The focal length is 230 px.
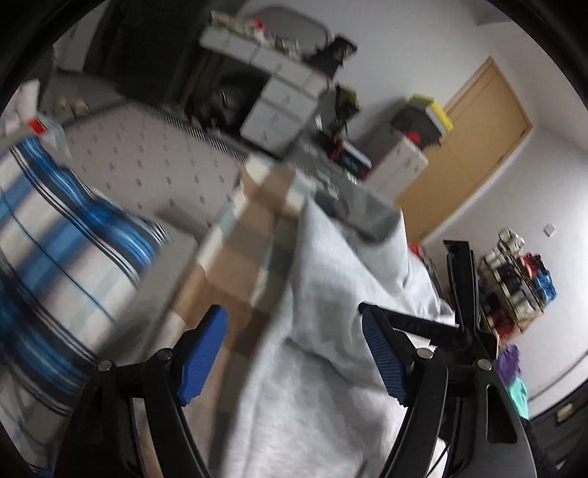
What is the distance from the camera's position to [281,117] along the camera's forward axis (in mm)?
1155

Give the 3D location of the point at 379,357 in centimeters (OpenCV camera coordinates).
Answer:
(3.8, 4.8, 8.7)

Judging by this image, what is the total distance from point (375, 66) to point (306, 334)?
72.42 inches

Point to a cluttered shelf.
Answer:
(518, 276)

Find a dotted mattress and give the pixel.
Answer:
(147, 158)

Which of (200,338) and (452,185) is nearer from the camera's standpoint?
(200,338)

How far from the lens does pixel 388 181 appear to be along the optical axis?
50.77 inches

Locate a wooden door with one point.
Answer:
(474, 140)

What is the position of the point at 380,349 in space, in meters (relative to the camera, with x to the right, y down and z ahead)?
(0.038, 0.043, 0.086)

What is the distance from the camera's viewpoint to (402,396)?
6.1 cm

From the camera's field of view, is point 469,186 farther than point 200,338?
Yes

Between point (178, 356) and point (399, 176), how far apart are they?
1.469 metres

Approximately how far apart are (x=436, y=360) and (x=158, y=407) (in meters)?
0.094

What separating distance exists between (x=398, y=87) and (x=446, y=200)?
1118mm

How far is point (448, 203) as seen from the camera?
5.811 feet

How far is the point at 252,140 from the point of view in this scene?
1249mm

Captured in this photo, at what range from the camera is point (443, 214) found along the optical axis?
185.5 centimetres

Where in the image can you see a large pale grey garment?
(331, 287)

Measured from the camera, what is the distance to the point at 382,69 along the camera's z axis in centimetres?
119.3

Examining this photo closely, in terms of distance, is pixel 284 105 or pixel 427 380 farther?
pixel 284 105

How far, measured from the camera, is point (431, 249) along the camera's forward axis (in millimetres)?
2013
